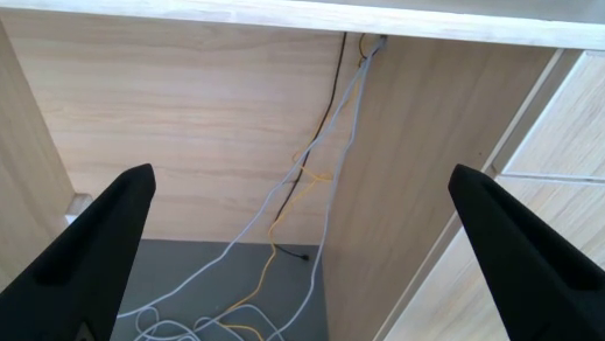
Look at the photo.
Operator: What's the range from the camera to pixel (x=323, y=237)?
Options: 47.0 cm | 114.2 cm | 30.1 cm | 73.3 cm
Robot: 114.2 cm
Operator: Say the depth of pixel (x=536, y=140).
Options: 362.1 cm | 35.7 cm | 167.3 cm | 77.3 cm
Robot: 35.7 cm
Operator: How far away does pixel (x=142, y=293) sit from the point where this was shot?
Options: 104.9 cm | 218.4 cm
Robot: 104.9 cm
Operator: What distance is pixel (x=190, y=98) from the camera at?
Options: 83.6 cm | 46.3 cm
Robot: 83.6 cm
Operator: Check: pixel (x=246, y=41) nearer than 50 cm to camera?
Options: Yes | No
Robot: No
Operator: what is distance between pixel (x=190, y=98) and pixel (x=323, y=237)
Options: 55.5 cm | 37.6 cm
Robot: 55.5 cm
